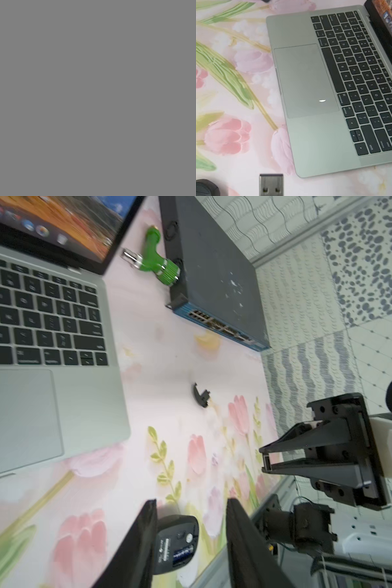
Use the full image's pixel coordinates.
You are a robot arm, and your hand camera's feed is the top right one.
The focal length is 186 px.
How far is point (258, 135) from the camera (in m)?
0.293
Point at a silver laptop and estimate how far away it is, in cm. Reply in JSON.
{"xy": [308, 82], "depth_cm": 32.5}
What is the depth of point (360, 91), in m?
0.315
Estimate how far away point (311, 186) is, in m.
0.261
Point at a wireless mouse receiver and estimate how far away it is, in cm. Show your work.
Position in the image: (271, 191)
Endpoints: (259, 189), (283, 189)
Apparent size = 283 − 259 = 24 px
Physical size ≈ 1.2 cm
Distance from the camera = focal length × physical size / apparent size = 186 × 1.2 / 24 = 9.3 cm
